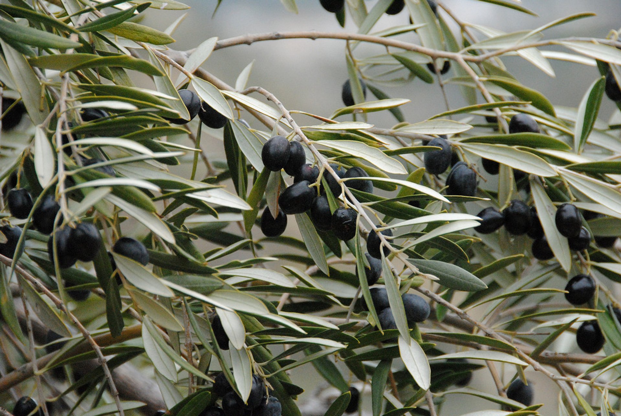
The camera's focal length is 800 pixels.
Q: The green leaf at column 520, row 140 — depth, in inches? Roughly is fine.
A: Depth: 18 in.
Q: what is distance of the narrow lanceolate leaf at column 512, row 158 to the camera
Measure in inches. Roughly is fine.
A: It's about 17 in away.
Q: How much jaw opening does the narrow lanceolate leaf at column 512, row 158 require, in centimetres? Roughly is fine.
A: I'd say 1 cm.
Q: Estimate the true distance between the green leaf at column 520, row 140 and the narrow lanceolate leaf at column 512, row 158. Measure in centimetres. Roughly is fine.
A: 2 cm or so.
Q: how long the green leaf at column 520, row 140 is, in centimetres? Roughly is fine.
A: It's about 6 cm long.
